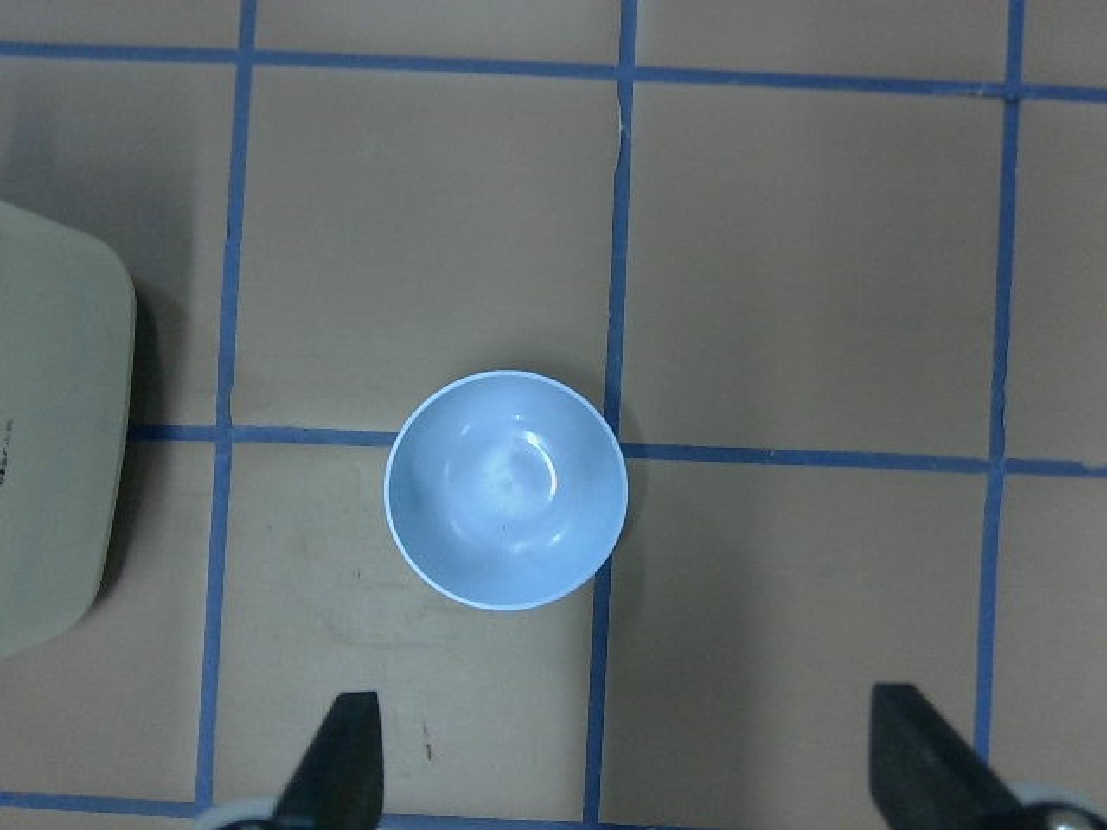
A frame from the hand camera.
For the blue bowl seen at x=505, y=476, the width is 13.8 centimetres.
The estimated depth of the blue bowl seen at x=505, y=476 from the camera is 49.0 centimetres.
